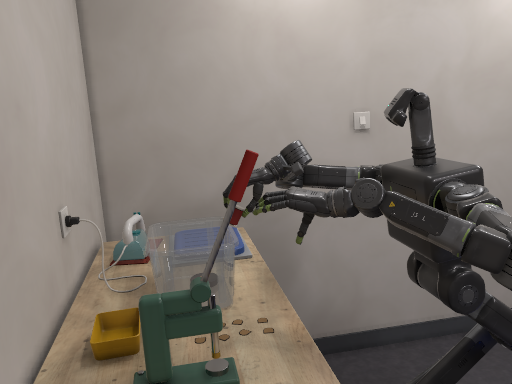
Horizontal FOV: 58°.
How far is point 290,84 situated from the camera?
7.286ft

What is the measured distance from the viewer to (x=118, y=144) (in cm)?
212.4

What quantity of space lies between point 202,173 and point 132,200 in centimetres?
35.5

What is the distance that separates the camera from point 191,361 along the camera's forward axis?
101.9 centimetres

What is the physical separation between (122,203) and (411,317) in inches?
66.51

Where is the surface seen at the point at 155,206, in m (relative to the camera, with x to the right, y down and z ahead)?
(-0.483, 0.070, 2.206)

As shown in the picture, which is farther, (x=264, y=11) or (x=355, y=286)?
(x=355, y=286)

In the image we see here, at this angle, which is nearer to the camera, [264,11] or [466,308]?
[466,308]

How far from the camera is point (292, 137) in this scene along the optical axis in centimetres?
226.9

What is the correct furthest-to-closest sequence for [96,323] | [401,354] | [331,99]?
1. [401,354]
2. [331,99]
3. [96,323]

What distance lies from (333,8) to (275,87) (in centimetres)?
46.5

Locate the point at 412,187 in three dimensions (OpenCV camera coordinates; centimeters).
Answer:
(43.1, -1.2, 126.4)

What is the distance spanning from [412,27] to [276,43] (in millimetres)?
698

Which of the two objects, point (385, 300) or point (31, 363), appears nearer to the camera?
point (31, 363)

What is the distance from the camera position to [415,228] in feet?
2.857

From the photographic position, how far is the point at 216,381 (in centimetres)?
90.2

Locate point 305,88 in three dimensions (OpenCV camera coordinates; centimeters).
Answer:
(24.1, -50.4, 223.8)

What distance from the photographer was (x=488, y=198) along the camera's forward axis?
1.033 m

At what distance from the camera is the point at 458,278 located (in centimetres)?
127.6

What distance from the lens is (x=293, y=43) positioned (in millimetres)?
2188

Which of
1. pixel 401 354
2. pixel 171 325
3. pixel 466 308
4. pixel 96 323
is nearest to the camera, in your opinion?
pixel 171 325

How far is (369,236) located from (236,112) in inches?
37.90

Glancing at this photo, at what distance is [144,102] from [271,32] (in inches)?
26.71
